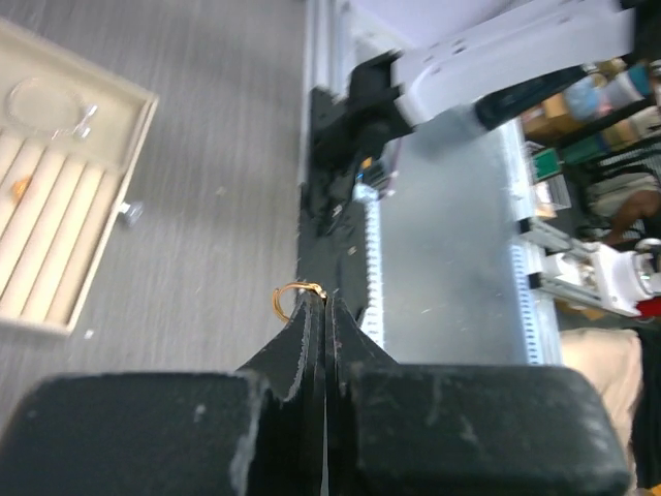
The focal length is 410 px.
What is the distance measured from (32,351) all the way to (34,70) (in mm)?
240

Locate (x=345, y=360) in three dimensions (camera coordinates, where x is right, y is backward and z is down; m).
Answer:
(0.003, -0.083, 0.023)

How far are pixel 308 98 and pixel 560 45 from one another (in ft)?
1.024

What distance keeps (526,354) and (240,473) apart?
0.766 m

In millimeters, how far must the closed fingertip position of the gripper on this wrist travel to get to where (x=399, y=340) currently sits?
396

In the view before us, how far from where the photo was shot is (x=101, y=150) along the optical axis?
0.362m

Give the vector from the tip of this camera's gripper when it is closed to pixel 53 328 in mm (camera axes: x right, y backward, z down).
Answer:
(-195, -137, 37)

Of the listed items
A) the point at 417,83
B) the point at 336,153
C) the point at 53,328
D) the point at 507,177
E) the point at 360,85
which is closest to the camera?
the point at 53,328

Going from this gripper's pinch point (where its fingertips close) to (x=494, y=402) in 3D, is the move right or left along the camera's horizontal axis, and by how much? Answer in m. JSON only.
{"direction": "right", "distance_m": 0.016}

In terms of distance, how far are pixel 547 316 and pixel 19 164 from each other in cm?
83.2

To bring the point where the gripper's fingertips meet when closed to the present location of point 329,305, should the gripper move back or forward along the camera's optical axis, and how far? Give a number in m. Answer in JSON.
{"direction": "back", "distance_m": 0.024}

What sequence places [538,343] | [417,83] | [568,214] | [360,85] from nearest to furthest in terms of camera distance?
[417,83] → [360,85] → [538,343] → [568,214]

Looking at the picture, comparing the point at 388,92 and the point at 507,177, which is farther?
the point at 507,177

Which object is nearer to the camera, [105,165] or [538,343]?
[105,165]

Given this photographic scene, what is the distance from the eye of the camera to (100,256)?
0.316 meters

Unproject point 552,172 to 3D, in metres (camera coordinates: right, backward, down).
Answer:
(1.443, -2.633, -0.511)

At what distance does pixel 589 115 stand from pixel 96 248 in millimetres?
3694

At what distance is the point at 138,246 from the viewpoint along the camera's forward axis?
364 mm

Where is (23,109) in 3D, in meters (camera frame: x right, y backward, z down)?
(-0.257, -0.335, -0.118)

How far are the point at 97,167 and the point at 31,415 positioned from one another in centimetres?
37.1

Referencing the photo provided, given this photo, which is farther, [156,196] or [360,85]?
[360,85]

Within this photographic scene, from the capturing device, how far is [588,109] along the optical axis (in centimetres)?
307.4

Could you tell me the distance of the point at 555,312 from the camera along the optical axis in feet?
2.623

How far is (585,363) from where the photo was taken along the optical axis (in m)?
0.813

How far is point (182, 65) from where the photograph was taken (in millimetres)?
447

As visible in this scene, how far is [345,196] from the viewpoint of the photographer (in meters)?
0.521

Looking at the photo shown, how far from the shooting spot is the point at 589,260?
918 mm
